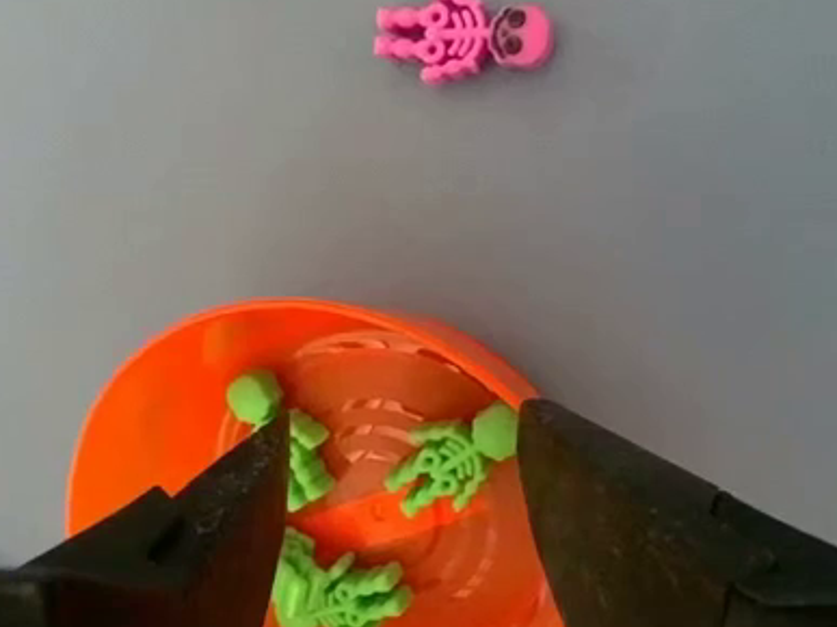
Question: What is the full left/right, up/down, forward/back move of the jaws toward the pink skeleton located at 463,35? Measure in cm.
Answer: right 1.7 / up 6.0 / forward 5.1

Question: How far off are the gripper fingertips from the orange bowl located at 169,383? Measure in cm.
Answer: 7.2

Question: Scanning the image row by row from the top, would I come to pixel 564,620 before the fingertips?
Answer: no

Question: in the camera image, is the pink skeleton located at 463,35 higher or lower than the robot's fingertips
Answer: higher

